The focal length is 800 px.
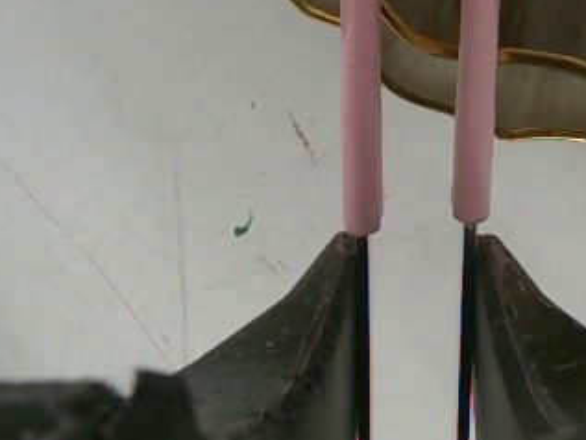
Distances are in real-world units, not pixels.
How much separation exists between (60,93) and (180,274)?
95mm

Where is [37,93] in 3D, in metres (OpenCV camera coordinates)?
(-0.110, -0.056, 0.368)

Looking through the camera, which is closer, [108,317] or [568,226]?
[568,226]

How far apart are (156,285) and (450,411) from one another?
0.451 feet

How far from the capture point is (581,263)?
293mm

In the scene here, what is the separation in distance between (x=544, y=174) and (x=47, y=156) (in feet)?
0.714

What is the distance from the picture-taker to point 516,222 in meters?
0.300

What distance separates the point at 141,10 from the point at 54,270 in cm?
12.5

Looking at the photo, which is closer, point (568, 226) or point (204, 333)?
point (568, 226)

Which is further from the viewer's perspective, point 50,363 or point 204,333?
point 50,363

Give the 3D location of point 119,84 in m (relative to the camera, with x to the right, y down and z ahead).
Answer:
(-0.073, -0.059, 0.352)

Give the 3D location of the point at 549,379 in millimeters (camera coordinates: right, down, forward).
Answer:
(26, 16, 80)

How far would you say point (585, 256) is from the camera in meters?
0.293

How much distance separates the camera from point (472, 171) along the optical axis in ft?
0.411

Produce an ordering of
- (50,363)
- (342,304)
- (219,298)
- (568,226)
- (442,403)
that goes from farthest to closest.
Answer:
(50,363) > (219,298) > (442,403) > (568,226) > (342,304)

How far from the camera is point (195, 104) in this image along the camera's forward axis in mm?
341

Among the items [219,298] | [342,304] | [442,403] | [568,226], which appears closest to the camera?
[342,304]

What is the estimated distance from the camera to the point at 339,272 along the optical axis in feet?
0.405

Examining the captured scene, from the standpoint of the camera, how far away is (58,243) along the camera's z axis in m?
0.378

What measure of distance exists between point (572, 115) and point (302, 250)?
13.1 centimetres

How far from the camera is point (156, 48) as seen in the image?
34.3 centimetres

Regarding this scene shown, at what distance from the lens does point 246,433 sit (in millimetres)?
66

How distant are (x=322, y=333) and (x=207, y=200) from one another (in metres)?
0.252
